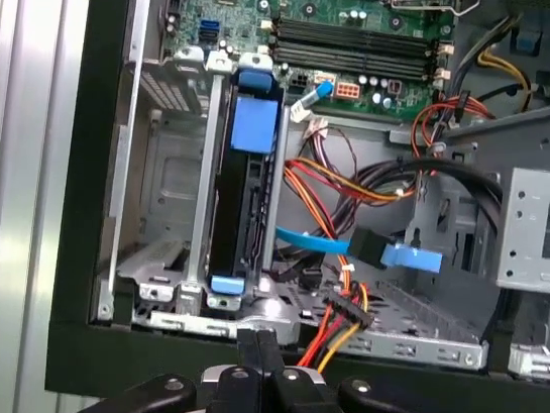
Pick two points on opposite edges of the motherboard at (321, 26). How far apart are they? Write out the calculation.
Actual span ≈ 24.5 cm
Edge pixels: (166, 14), (450, 37)
Span in pixels = √((450 - 166)² + (37 - 14)²) = 285 px
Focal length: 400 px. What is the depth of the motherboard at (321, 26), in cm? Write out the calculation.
Distance from the camera = focal length · actual span / span in pixels = 400 · 24.5 / 285 = 34.4 cm
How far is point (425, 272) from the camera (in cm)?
33.8
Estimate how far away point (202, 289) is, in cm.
20.9
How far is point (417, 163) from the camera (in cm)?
29.9
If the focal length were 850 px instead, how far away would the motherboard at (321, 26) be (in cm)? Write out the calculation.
Distance from the camera = focal length · actual span / span in pixels = 850 · 24.5 / 285 = 73.1 cm
